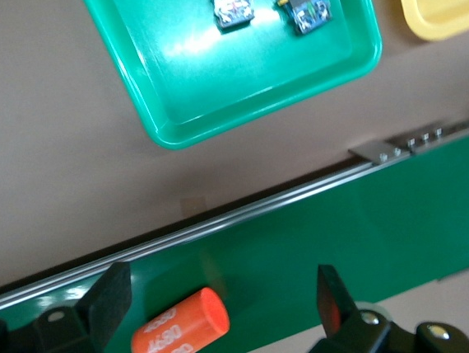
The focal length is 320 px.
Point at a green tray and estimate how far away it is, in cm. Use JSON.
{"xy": [188, 81], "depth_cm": 33.2}
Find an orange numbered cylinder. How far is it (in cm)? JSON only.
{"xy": [180, 328], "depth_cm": 29.3}
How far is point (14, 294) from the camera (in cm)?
31.1
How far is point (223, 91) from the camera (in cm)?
33.8
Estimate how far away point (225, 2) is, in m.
0.291
